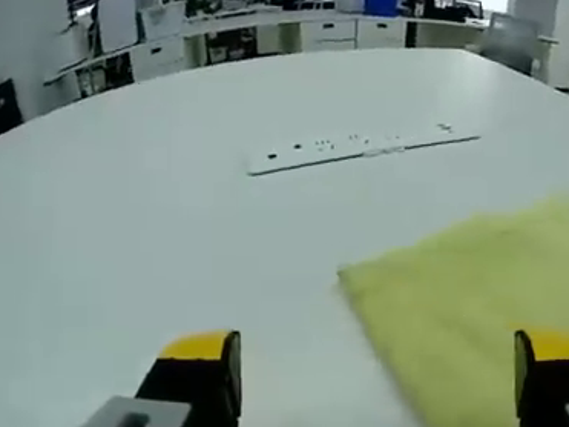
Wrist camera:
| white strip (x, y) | [362, 146] |
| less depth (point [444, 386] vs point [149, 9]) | Point [444, 386]. |
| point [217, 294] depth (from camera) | 8.9 in. |
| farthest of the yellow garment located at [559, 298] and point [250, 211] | Point [250, 211]. |
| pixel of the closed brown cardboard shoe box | Closed brown cardboard shoe box not found. |
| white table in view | Yes. |
